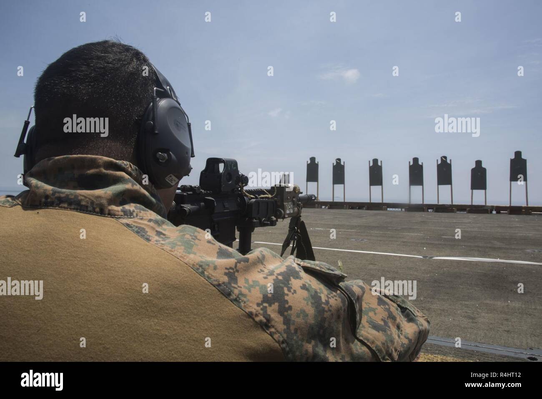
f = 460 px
**Question:** Am I right that the black ear protection headset is wider than 10 centimeters? (yes/no)
**Answer:** yes

